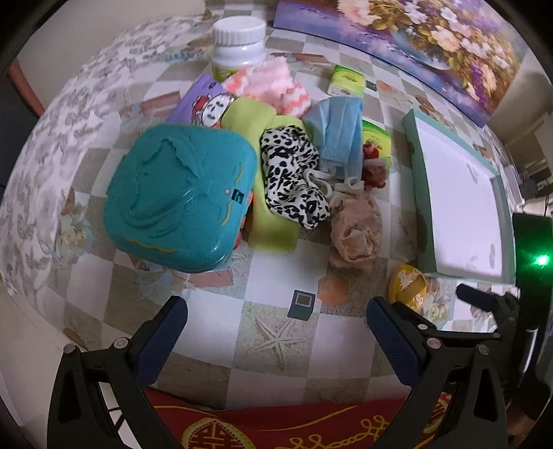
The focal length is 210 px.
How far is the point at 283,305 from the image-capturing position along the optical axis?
0.18m

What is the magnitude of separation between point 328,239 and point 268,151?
3.86 inches

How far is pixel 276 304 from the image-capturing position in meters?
0.18

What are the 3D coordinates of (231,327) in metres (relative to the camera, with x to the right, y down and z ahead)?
(-0.038, 0.078, 0.169)

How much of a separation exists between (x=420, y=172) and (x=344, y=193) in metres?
0.13

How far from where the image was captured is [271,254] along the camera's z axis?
18.6 centimetres

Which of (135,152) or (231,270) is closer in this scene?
(135,152)

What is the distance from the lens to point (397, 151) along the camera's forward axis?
232 mm

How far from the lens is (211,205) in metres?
0.10

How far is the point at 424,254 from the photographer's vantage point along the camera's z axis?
187mm

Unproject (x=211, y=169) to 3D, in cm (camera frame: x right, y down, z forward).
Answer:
(-3.3, -3.5, 10.1)

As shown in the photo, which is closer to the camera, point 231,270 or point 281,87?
point 231,270

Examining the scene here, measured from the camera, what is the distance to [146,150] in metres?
0.10

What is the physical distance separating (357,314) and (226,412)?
0.496 ft

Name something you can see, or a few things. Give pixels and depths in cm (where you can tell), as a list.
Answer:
- teal plastic case (180,197): 9.5 cm
- white jar (238,38)

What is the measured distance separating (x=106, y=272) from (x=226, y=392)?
16.4cm

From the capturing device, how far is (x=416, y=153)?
21.2cm

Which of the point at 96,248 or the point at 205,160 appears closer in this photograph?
the point at 205,160
